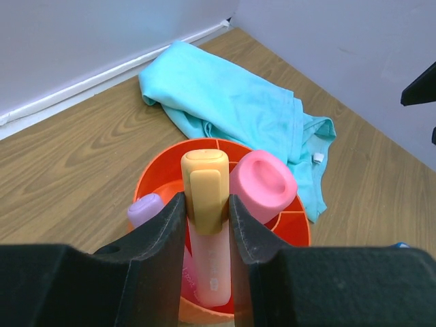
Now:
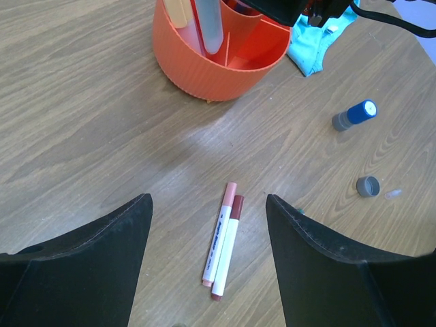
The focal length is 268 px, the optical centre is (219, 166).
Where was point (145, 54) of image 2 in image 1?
hidden
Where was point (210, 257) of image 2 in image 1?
out of view
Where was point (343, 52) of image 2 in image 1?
[336, 176]
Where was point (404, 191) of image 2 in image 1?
out of view
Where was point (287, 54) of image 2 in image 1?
hidden
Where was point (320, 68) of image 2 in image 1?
[324, 207]
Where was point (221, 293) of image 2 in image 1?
out of view
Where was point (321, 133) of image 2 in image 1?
hidden
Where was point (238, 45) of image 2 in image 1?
hidden
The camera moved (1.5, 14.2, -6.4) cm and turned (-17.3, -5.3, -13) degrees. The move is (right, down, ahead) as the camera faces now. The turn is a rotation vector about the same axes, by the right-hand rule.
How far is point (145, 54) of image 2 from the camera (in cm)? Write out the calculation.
In image 1: hidden, so can't triangulate
Depth by eye ≈ 33.5 cm
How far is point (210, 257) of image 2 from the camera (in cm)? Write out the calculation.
In image 1: out of view, so can't triangulate
Depth by eye ≈ 30.4 cm
